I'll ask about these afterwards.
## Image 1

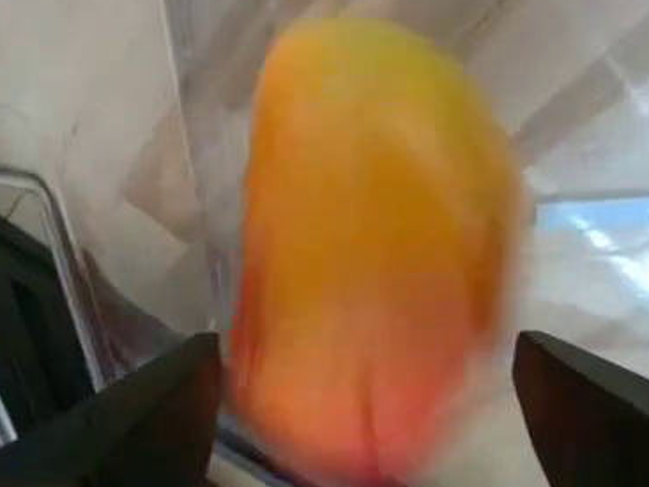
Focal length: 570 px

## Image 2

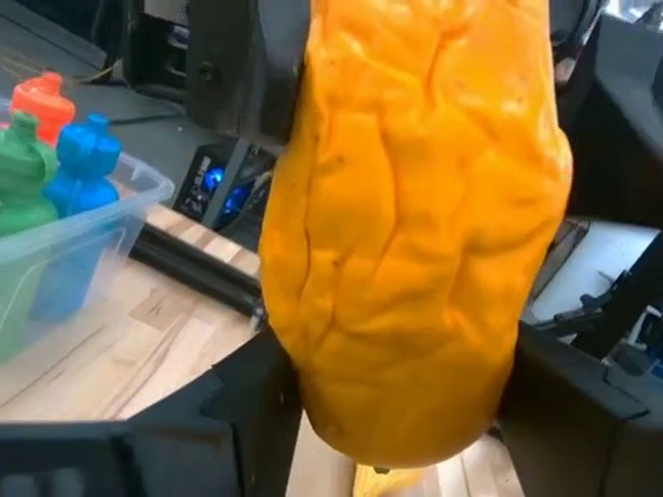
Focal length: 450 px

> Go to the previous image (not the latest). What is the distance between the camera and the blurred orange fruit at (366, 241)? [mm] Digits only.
109
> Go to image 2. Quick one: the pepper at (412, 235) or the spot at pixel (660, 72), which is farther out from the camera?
spot at pixel (660, 72)
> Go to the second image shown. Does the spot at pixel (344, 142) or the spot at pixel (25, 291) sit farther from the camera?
spot at pixel (25, 291)
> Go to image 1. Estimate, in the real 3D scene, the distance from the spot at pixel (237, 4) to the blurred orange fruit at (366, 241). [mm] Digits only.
77
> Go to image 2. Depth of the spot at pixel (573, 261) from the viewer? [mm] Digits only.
3863
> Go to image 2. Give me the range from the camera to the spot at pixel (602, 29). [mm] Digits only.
123
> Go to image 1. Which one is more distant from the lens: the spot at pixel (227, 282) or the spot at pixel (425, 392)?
spot at pixel (227, 282)
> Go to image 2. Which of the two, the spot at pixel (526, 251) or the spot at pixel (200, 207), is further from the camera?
spot at pixel (200, 207)
